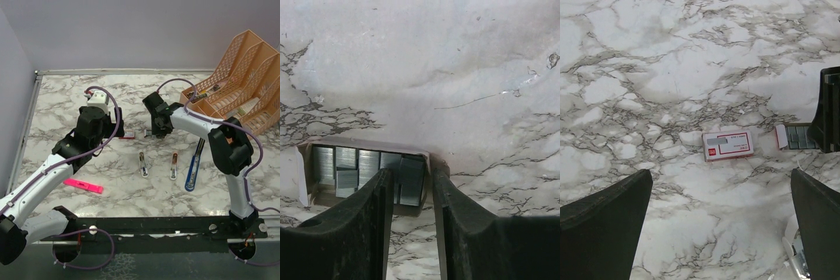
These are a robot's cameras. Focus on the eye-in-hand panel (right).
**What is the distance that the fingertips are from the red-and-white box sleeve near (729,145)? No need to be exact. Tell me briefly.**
Roughly 201 mm.

